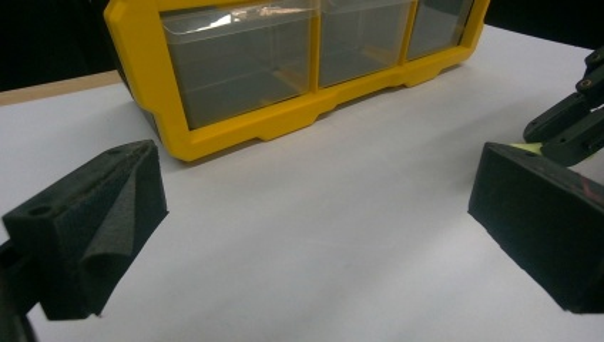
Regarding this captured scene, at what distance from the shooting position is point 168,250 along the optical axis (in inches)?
7.13

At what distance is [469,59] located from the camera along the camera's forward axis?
1.431ft

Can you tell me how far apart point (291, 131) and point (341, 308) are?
16.5cm

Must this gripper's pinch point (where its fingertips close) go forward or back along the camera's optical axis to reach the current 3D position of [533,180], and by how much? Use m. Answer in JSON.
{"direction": "back", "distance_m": 0.035}

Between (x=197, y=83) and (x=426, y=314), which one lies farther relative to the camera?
(x=197, y=83)

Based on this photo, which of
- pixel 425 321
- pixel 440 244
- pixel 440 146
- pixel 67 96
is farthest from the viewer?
pixel 67 96

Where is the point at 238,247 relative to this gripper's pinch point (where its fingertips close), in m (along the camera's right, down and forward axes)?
(-0.042, 0.050, 0.076)

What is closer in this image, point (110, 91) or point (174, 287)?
point (174, 287)

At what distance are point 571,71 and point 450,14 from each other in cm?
20.4

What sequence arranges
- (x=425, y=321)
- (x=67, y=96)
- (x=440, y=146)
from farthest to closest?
(x=67, y=96) > (x=440, y=146) > (x=425, y=321)

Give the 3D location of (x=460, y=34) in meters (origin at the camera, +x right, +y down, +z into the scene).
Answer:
(0.200, -0.172, 0.388)

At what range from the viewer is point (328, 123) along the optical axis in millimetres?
296

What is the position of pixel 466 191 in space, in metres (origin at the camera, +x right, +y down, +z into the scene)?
(0.121, 0.015, 0.226)

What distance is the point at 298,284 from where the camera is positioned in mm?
166

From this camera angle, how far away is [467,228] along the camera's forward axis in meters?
0.198

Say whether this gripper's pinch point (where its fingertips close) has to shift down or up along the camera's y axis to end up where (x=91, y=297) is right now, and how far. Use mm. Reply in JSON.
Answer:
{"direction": "down", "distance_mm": 29}

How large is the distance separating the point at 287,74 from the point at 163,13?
107 millimetres

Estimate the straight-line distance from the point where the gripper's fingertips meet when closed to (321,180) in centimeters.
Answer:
12.5

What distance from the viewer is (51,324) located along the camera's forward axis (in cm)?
14.1

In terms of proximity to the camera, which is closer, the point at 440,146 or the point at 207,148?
the point at 207,148

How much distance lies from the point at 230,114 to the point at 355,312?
0.558 ft

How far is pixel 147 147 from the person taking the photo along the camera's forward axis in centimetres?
7.9

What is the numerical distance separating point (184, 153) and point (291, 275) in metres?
0.121

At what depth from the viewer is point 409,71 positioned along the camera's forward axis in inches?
13.48

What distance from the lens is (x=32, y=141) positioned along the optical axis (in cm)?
26.1

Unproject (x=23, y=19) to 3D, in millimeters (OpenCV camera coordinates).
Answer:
(-622, -339, 687)

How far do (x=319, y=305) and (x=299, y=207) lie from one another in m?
0.070
